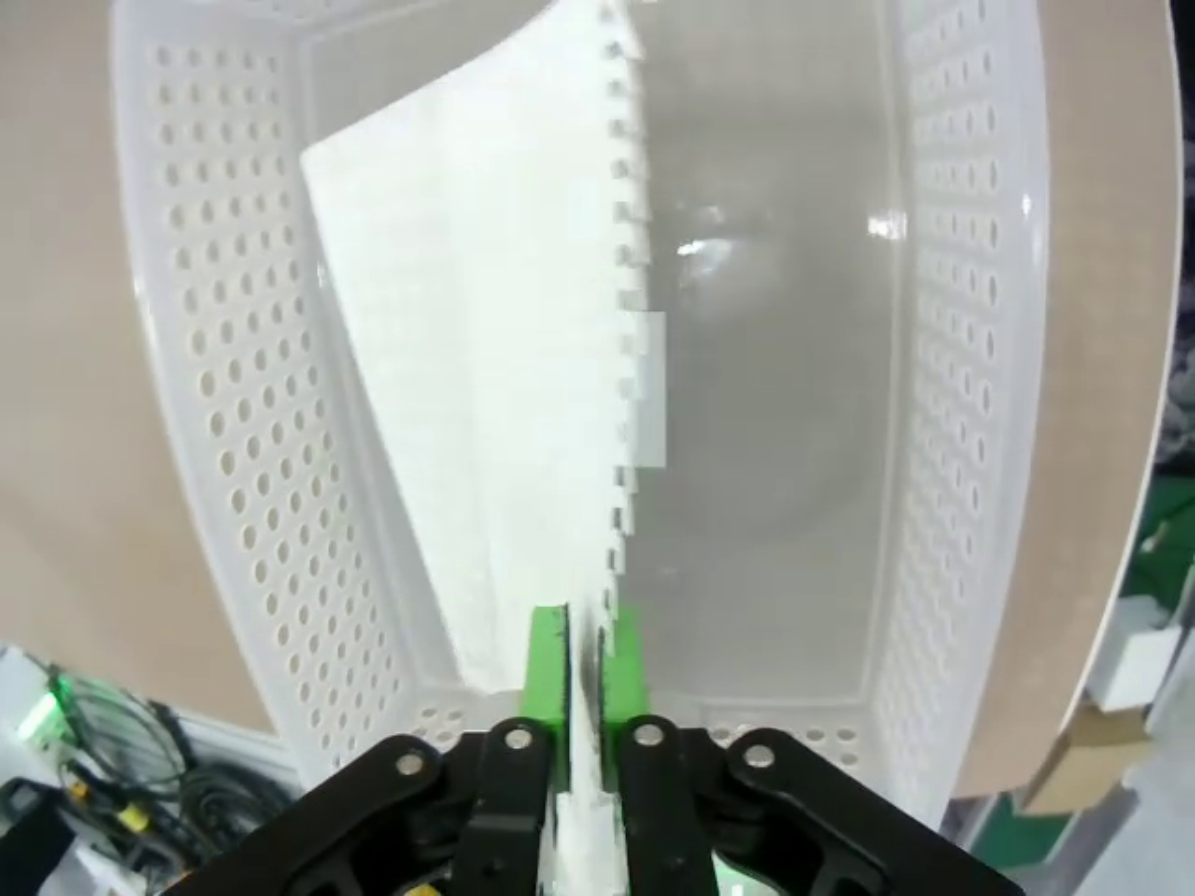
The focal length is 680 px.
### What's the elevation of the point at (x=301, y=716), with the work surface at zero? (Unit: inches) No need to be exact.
3

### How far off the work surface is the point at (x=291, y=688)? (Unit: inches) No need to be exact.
3

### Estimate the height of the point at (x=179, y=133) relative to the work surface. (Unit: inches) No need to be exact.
2

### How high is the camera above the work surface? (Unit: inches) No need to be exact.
8

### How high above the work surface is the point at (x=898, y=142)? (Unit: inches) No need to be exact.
0

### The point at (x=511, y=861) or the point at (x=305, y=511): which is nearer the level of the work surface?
point at (x=305, y=511)

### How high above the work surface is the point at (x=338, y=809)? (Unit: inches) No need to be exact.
6

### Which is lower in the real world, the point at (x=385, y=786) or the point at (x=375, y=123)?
point at (x=375, y=123)

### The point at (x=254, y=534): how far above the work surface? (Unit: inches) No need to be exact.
2

